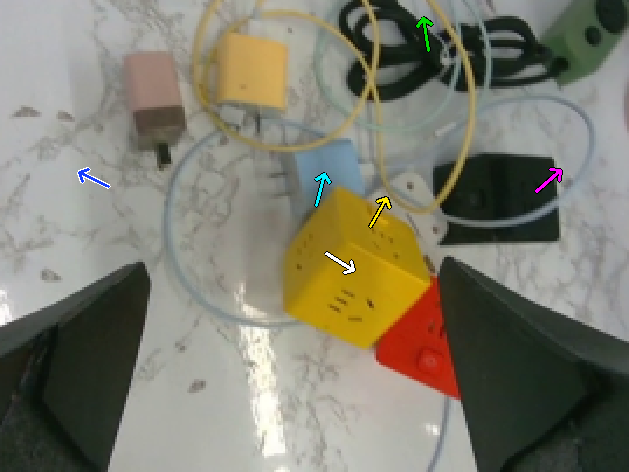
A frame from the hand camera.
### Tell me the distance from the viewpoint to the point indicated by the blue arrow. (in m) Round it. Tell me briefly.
0.28 m, roughly.

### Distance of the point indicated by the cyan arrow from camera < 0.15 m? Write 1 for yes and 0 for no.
0

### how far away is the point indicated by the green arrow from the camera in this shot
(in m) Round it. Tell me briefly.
Depth: 0.38 m.

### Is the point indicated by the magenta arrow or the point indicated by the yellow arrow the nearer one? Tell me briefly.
The point indicated by the yellow arrow, I think.

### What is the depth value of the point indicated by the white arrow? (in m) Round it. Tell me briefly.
It's roughly 0.26 m from the lens.

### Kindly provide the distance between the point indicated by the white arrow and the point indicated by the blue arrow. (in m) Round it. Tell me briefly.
The distance is about 0.16 m.

